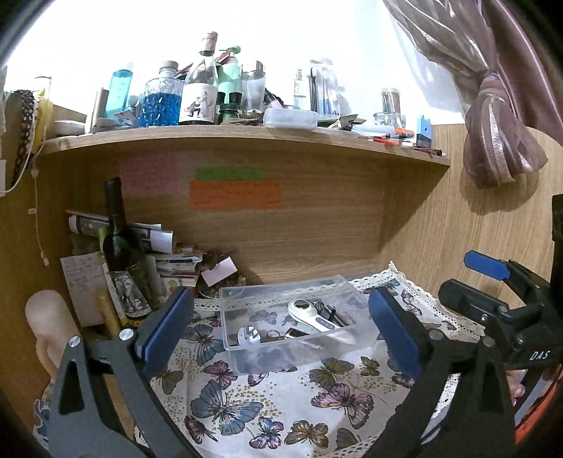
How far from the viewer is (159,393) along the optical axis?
0.201 m

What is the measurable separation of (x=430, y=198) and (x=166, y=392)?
0.635m

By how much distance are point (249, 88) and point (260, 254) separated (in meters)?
0.369

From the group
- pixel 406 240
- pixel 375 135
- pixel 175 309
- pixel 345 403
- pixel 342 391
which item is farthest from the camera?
pixel 406 240

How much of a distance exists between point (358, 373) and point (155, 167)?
1.806ft

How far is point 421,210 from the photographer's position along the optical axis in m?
0.451

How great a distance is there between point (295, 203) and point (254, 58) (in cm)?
37.7

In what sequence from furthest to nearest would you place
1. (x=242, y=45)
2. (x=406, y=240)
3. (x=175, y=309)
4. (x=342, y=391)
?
(x=406, y=240), (x=242, y=45), (x=342, y=391), (x=175, y=309)

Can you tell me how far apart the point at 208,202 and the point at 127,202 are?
19.6 cm

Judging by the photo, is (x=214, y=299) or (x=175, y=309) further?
(x=214, y=299)

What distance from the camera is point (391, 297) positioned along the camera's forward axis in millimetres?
92

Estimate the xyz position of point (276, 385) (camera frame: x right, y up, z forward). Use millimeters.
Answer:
(-8, -230, 254)

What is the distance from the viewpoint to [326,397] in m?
0.233

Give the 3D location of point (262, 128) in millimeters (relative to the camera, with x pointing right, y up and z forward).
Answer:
(-23, 119, 239)

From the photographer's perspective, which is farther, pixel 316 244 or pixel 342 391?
pixel 316 244

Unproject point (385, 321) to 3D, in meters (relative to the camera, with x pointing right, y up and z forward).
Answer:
(0.049, -0.044, 0.086)

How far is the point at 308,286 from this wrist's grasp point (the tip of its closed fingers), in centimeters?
33.1

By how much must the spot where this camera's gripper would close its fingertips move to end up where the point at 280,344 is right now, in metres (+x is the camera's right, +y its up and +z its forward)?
(-0.002, -0.124, 0.132)

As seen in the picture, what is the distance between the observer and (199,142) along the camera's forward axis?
0.281 m

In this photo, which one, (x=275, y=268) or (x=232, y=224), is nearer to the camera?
(x=232, y=224)

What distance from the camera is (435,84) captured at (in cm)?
36.7

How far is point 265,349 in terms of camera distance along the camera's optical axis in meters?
0.260

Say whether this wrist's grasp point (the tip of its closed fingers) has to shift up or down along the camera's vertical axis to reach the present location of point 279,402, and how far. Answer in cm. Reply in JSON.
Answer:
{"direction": "down", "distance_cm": 20.6}

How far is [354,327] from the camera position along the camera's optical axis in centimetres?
29.5

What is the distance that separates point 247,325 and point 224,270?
0.122 meters

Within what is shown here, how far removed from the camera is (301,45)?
414 mm

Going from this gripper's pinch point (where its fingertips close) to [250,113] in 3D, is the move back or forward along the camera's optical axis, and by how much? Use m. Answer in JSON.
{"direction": "forward", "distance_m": 0.128}
